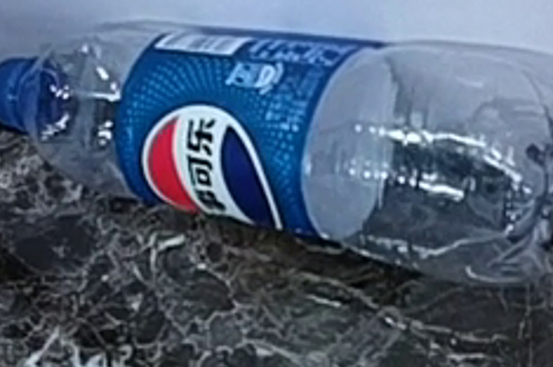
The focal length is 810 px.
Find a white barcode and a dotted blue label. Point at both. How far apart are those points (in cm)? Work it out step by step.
White barcode: pixel (194, 43), depth ≈ 25.9 cm
Dotted blue label: pixel (220, 102), depth ≈ 23.9 cm
Offset in the image plane ≈ 2.7 cm
Depth offset = 25.9 - 23.9 = 2.0 cm
Distance = √(offset in the image plane² + depth offset²) = √(2.7² + 2.0²) = 3.4 cm
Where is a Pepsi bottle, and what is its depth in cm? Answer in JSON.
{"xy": [417, 154], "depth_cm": 20.8}
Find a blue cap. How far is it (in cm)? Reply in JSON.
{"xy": [15, 76], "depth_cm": 30.5}
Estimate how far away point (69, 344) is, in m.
0.288
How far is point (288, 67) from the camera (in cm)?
23.4
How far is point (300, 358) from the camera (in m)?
0.252
